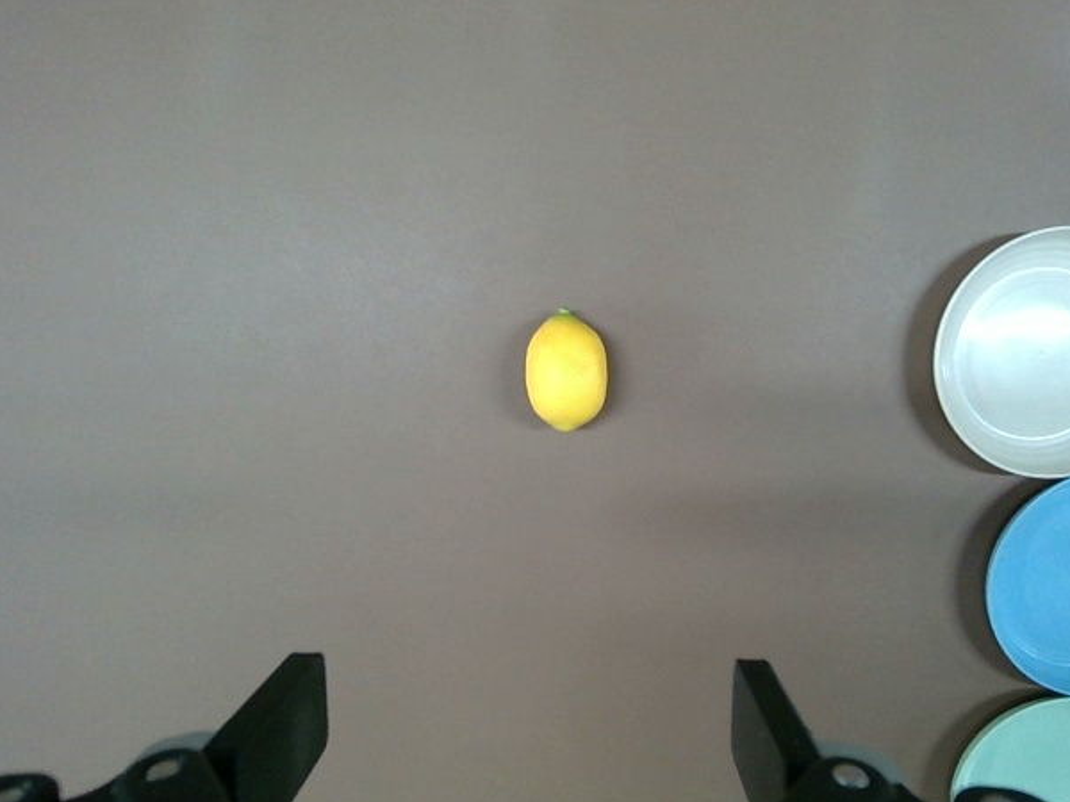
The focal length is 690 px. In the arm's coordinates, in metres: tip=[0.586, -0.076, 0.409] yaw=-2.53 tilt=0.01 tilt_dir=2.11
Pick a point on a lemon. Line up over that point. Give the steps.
Lemon: pixel (566, 362)
Going straight down, the gripper lands at: (563, 455)
Error right in the picture ≈ 0.005 m
Error up in the picture ≈ 0.077 m
Picture right, in the arm's axes = (cos(yaw), sin(yaw)) = (cos(-2.53), sin(-2.53)) = (-0.819, -0.574)
Picture up, in the arm's axes = (-sin(yaw), cos(yaw)) = (0.574, -0.819)
Move = error right × picture right + error up × picture up = 0.005 × (-0.819, -0.574) + 0.077 × (0.574, -0.819) = (0.040, -0.066) m
Goal = tip + move = (0.586, -0.076) + (0.040, -0.066) = (0.626, -0.142) m
Distance to move = √(0.040² + (-0.066)²) = 0.077 m
Lined up already (within 0.02 m)? 0.077 ≥ 0.02, so no
